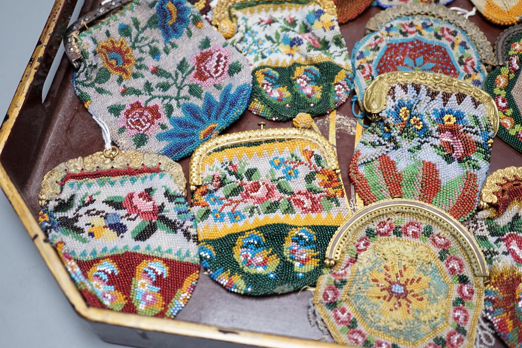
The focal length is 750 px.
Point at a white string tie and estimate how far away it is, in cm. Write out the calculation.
Location: (104, 132)
Edge pixels: (95, 116), (110, 148)
Span in pixels = sqrt((110 - 95)^2 + (148 - 116)^2) = 35 px
Actual span: about 2.1 cm
Distance = focal length * actual span / span in pixels = 750 * 2.1 / 35 = 45.0 cm
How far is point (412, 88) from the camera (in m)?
0.44
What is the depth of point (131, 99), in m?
0.44
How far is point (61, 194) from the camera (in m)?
0.41
